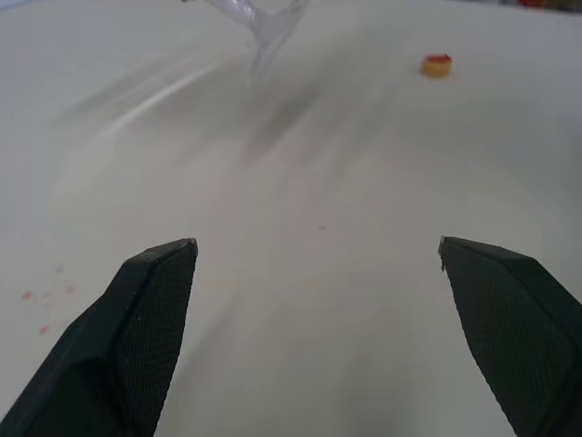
Q: How far does the camera sit from the point at <307, 154>?
A: 15.1 cm B: 51.9 cm C: 28.0 cm
A: C
Q: Next: the point at <286, 137> or the point at <112, 86>, which is closer to the camera?
A: the point at <286, 137> B: the point at <112, 86>
A: A
Q: The point at <489, 272> is how far from the camera?
A: 4.9 cm B: 7.9 cm
A: B
Q: Between the point at <292, 142> and the point at <531, 417>, which is further from where the shot was taken?
A: the point at <531, 417> B: the point at <292, 142>
A: B
Q: How far is the point at <466, 272> from me, looking through this camera?
A: 35.7 cm B: 8.9 cm C: 4.5 cm D: 17.9 cm
A: B
